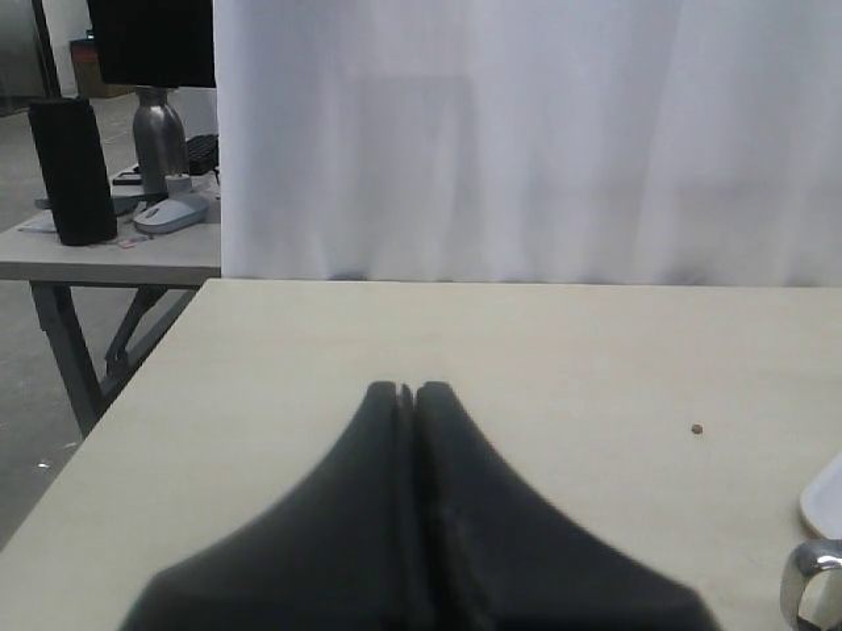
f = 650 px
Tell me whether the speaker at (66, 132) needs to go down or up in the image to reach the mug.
down
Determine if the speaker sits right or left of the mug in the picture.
left
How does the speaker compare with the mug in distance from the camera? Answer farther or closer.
farther
